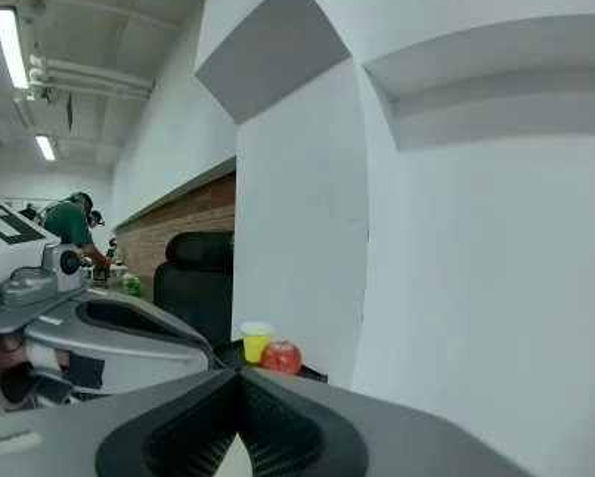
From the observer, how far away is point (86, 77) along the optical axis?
4.335 ft

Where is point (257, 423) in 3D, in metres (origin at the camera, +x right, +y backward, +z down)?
(-0.013, -0.078, 0.081)

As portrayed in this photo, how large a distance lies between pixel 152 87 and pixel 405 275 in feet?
8.996

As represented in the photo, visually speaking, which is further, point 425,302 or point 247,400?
point 425,302

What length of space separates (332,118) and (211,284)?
708 mm

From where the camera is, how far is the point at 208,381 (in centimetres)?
8.1

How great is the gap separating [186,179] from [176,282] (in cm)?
53.2

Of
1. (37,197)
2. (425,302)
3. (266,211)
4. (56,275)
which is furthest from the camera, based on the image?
(37,197)

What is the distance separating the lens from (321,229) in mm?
454

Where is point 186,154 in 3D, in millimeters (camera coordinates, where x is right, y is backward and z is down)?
(-559, -1043, -459)

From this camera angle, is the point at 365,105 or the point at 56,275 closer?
the point at 56,275

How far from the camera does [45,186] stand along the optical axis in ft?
9.333

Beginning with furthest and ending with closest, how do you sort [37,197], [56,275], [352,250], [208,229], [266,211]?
[37,197] > [208,229] > [266,211] > [352,250] > [56,275]

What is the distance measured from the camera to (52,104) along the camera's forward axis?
1.477 m

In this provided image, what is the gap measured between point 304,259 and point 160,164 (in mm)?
1464

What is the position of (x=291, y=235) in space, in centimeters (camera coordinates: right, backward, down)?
(-1.3, -50.7, -0.7)

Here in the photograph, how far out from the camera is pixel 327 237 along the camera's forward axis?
0.444 metres

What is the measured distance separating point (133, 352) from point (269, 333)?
40.6 centimetres

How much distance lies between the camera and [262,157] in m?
0.586

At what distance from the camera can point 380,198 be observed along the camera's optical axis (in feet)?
1.401

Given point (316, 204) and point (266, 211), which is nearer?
point (316, 204)

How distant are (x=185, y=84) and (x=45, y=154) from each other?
4.481m

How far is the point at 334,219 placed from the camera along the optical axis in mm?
436
